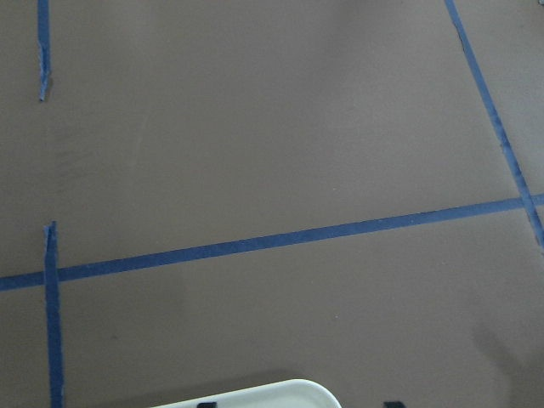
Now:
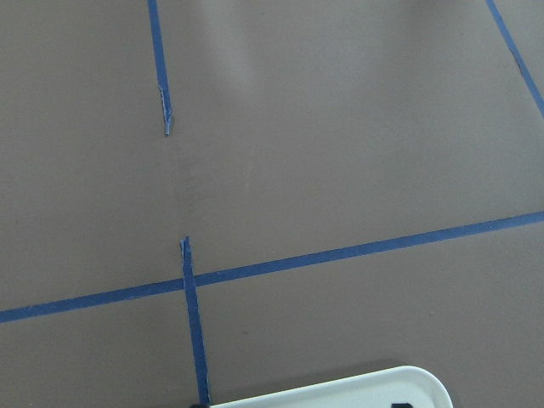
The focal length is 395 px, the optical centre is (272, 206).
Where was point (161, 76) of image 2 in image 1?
[43, 30]
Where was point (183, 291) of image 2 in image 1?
[42, 286]
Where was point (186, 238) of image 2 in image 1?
[52, 223]
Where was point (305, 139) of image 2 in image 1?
[209, 113]
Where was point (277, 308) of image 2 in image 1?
[155, 310]
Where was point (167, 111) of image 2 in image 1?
[44, 72]
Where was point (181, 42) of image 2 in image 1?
out of view
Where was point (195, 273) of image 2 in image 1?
[59, 265]
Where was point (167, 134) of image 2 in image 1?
[41, 100]
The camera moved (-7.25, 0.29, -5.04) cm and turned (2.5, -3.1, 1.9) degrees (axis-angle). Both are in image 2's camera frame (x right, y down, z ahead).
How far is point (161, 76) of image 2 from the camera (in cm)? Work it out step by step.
In image 1: (43, 30)
Lens distortion: small
With the camera's turn undone = (43, 30) rotated by (-2.5, 3.1, -1.9) degrees = (69, 62)
Shift in x = 69 - 161 = -92 px
Pixels from centre = 69 - 272 = -203 px
Depth = (focal length · move right - pixels from centre · move ahead) / shift = (395 · (-7.25) - (-203) · (-5.04)) / (-92) = (-2863.75 - 1023.12) / (-92) = -3886.87 / (-92) = 42.2 cm
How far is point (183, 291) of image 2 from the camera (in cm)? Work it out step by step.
In image 1: (42, 286)
Lens distortion: small
With the camera's turn undone = (42, 286) rotated by (-2.5, 3.1, -1.9) degrees = (71, 309)
Shift in x = 71 - 183 = -112 px
Pixels from centre = 71 - 272 = -201 px
Depth = (focal length · move right - pixels from centre · move ahead) / shift = (395 · (-7.25) - (-201) · (-5.04)) / (-112) = (-2863.75 - 1013.04) / (-112) = -3876.79 / (-112) = 34.6 cm
